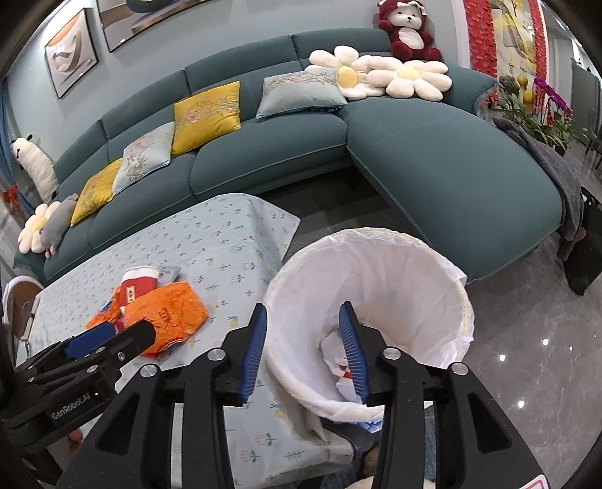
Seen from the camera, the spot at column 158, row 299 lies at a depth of 29.8 centimeters.
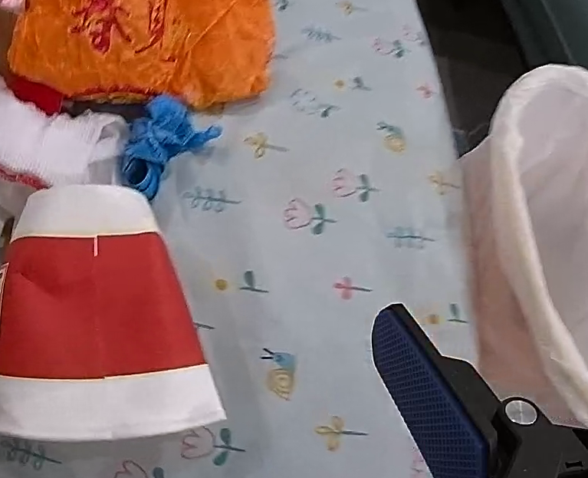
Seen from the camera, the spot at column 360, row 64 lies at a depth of 26.7 centimeters.
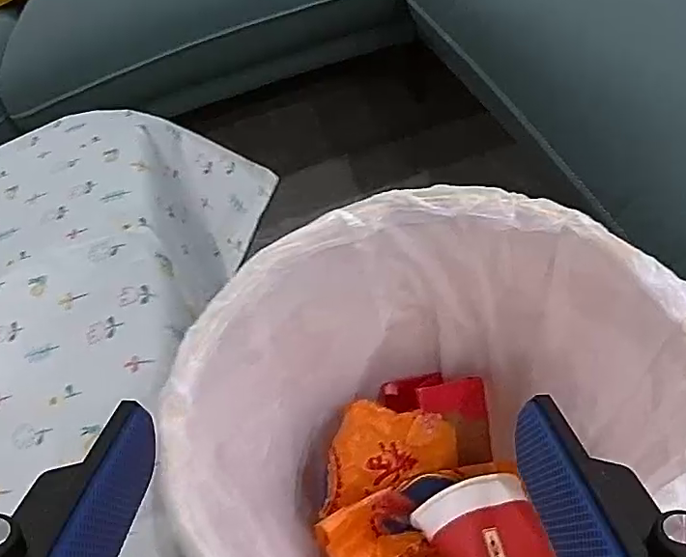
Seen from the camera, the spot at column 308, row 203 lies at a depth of 102.9 centimeters.
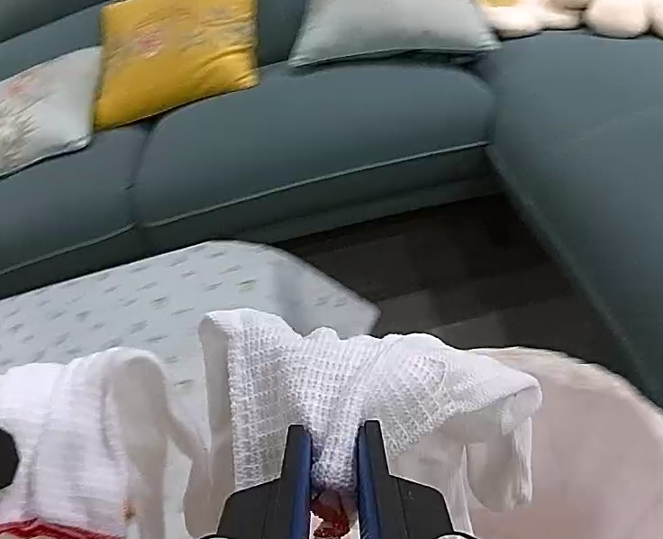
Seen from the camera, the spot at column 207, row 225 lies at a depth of 101.8 centimeters.
